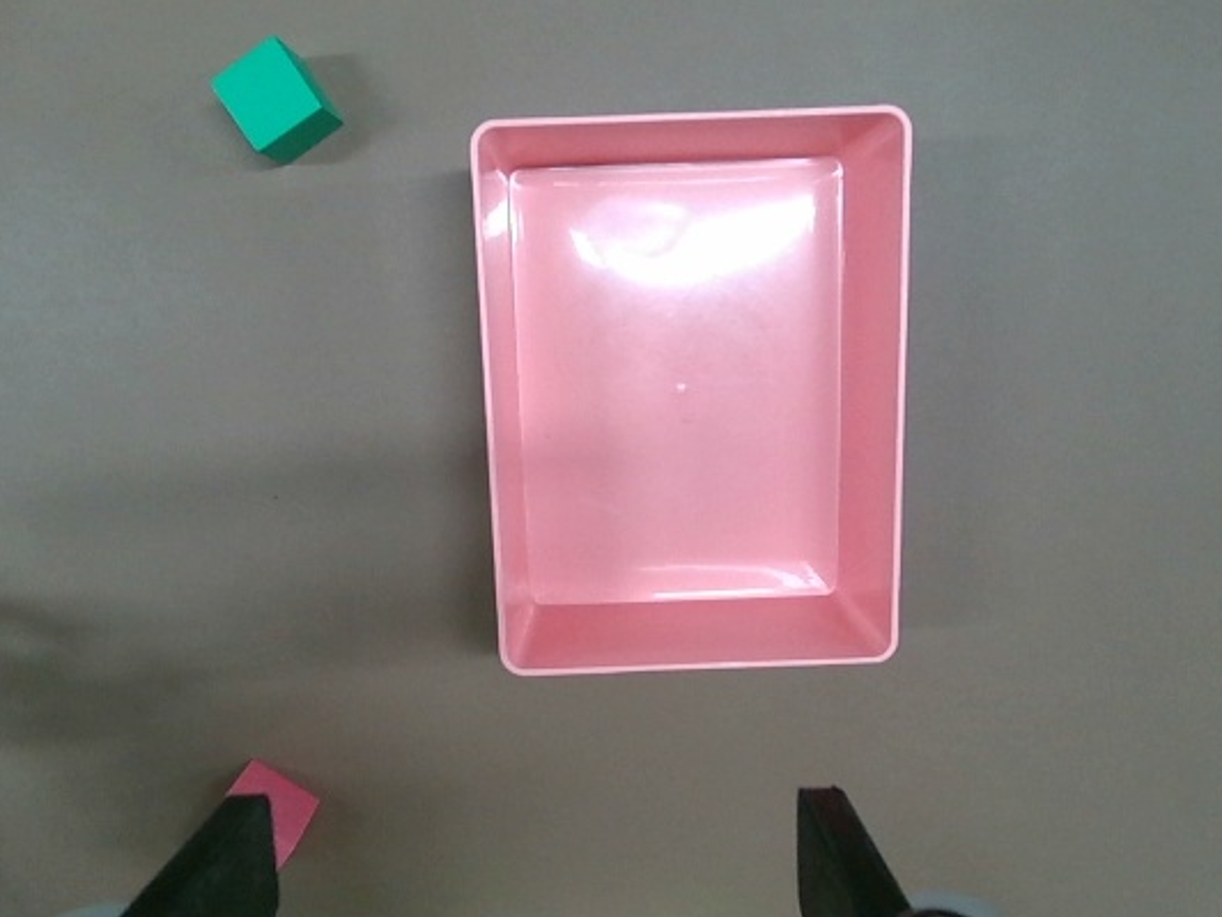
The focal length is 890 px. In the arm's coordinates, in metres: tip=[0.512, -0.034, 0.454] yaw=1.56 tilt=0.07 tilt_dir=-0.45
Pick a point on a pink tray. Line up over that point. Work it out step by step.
Pink tray: at (497, 384)
Going straight down, the gripper lands at: (593, 446)
Error right in the picture ≈ -0.058 m
Error up in the picture ≈ 0.047 m
Picture right, in the arm's axes = (cos(yaw), sin(yaw)) = (cos(1.56), sin(1.56)) = (0.011, 1.000)
Picture up, in the arm's axes = (-sin(yaw), cos(yaw)) = (-1.000, 0.011)
Move = error right × picture right + error up × picture up = -0.058 × (0.011, 1.000) + 0.047 × (-1.000, 0.011) = (-0.048, -0.057) m
New position = tip + move = (0.512, -0.034) + (-0.048, -0.057) = (0.464, -0.091) m
Distance to move = √((-0.048)² + (-0.057)²) = 0.075 m
Already lined up (within 0.02 m)? 0.075 ≥ 0.02, so no
